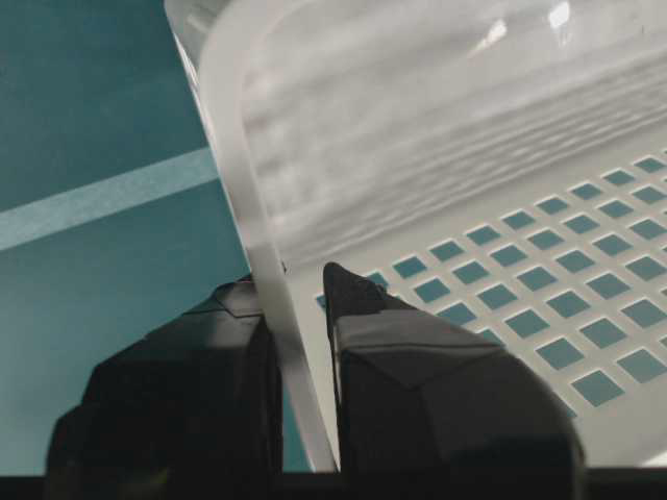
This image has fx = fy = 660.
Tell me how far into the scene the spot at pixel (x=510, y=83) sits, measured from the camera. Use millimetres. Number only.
247
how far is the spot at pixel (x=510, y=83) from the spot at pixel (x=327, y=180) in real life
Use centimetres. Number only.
7.9
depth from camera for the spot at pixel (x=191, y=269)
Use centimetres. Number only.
23.5
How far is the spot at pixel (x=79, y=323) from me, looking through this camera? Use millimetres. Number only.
226
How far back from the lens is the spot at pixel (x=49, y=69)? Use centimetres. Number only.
18.6
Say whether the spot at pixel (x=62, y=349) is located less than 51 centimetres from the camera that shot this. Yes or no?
yes
